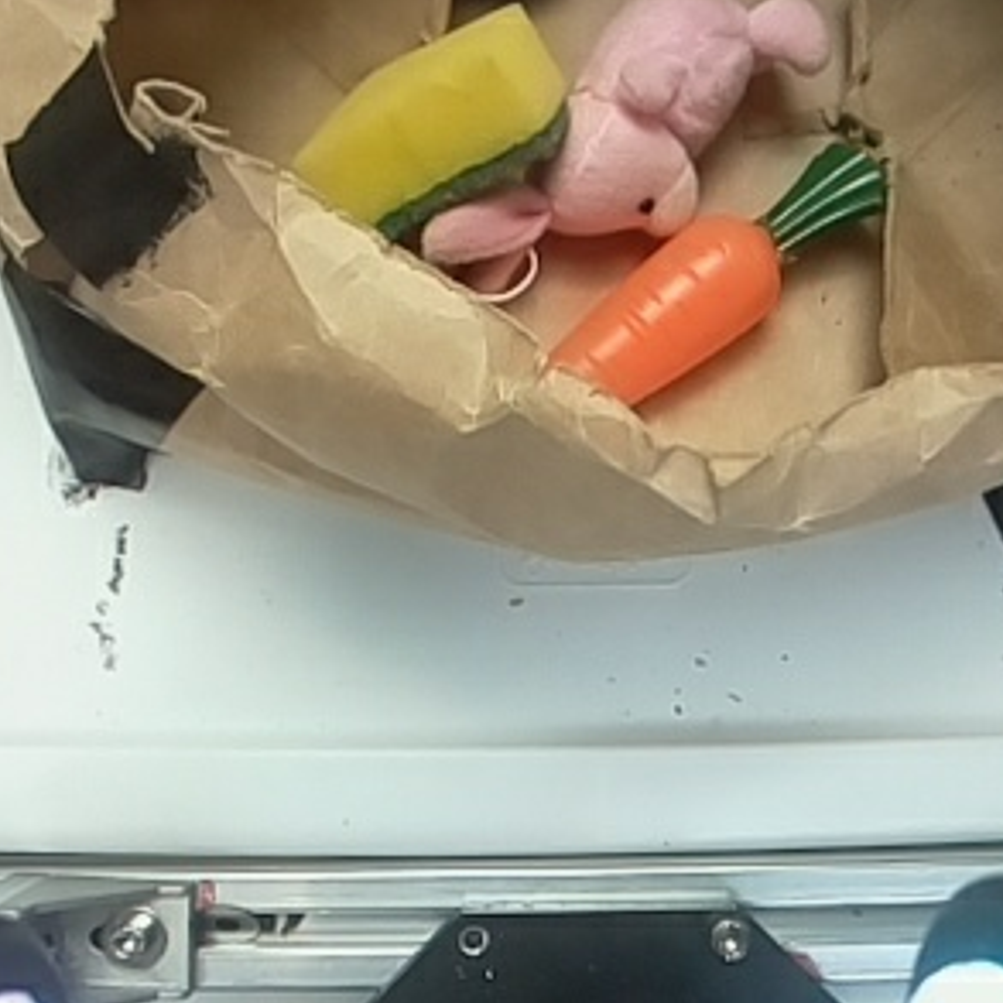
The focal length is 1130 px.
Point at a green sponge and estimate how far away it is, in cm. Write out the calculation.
Pixel: (433, 121)
Endpoints: (396, 61), (465, 199)
Size in pixels = √((465 − 396)² + (199 − 61)²) = 154 px
True size ≈ 3.3 cm
Distance from the camera = focal length × true size ÷ size in pixels = 1130 × 3.3 ÷ 154 = 24.2 cm
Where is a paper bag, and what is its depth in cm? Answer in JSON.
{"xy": [340, 354], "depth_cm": 16.8}
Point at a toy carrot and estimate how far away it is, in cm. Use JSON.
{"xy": [686, 299], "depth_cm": 26.3}
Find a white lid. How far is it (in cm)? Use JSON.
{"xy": [576, 676], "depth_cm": 27.5}
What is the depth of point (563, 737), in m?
0.275
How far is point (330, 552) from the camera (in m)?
0.280
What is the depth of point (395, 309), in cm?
16.6
